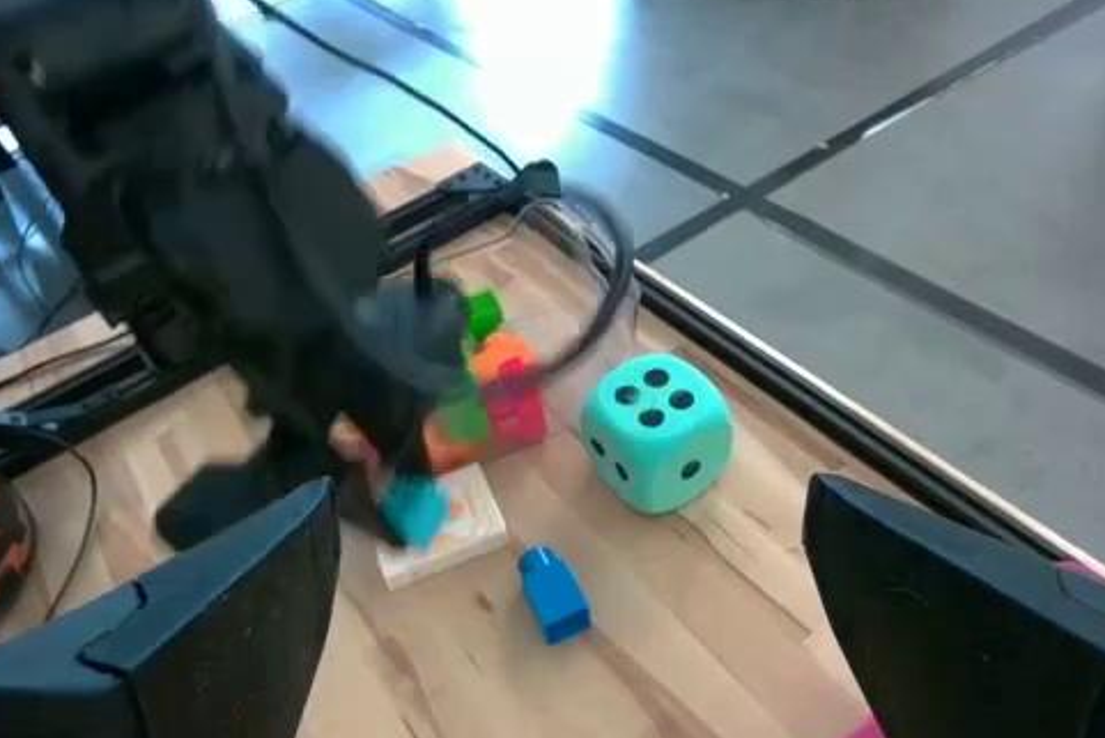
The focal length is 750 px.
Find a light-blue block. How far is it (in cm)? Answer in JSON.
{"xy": [653, 417], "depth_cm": 50.2}
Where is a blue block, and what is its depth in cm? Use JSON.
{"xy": [552, 589], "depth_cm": 47.5}
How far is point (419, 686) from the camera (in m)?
0.478
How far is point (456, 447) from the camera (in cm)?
56.5
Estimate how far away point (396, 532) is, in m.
0.391
